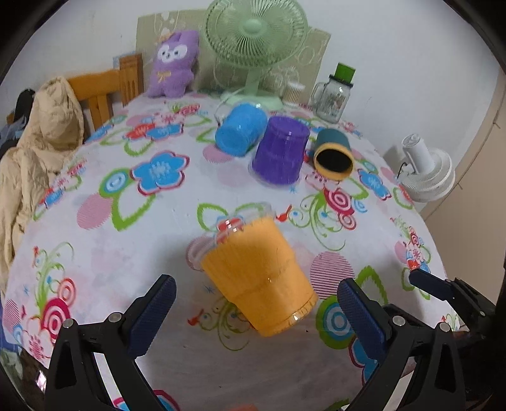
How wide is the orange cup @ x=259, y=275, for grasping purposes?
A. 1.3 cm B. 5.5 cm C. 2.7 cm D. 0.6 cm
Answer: B
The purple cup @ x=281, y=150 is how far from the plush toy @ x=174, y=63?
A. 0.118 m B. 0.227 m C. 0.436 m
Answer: C
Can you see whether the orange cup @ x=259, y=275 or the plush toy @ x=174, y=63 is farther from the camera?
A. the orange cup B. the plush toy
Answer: B
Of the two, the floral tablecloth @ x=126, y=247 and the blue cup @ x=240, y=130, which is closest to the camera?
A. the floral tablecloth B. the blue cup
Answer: A
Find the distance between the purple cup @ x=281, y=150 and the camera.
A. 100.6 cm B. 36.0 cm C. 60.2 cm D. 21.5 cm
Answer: D
